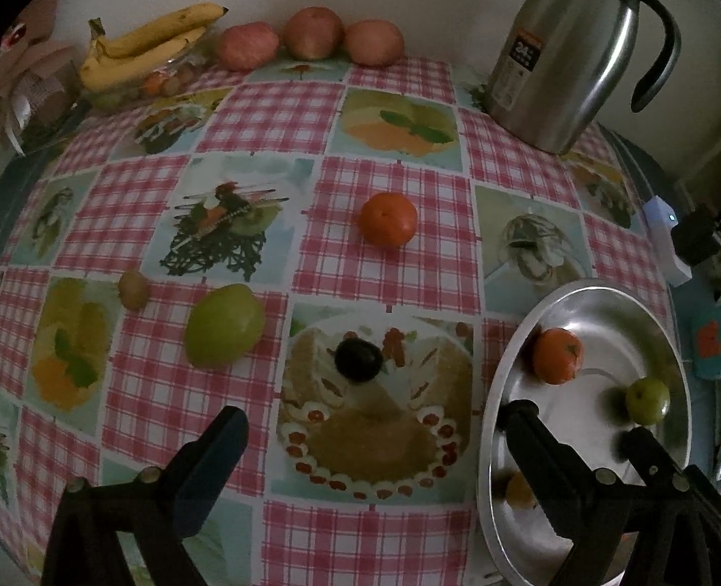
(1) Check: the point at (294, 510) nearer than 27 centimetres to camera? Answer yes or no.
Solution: yes
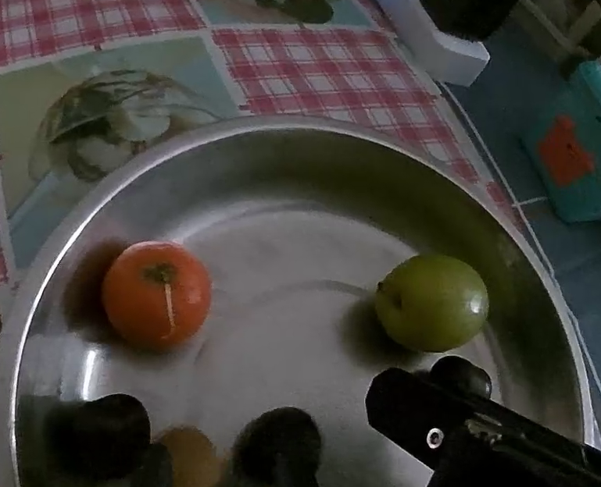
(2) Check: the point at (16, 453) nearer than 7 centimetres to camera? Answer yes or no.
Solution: no
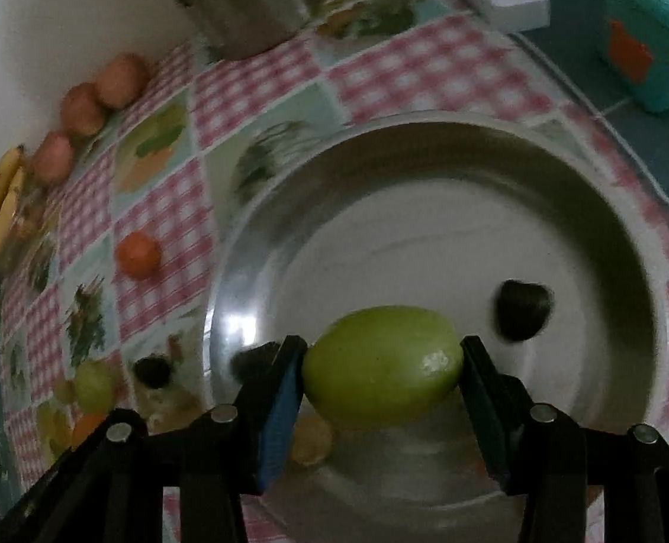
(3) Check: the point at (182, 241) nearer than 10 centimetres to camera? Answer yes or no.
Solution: no
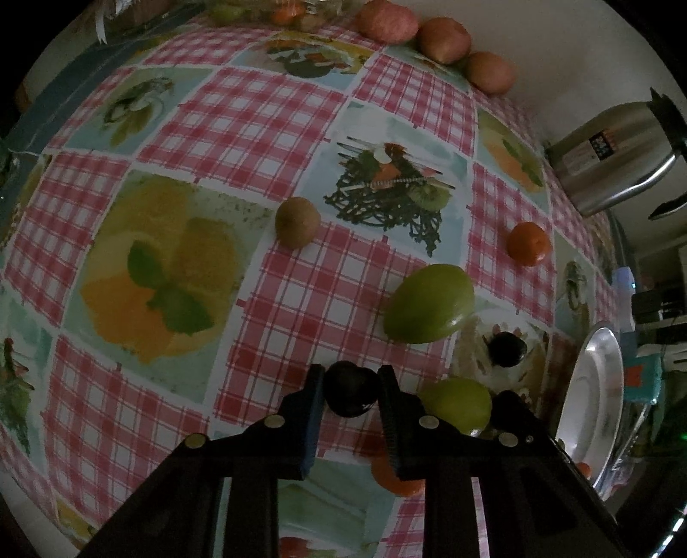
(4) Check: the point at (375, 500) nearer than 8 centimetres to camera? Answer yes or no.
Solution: no
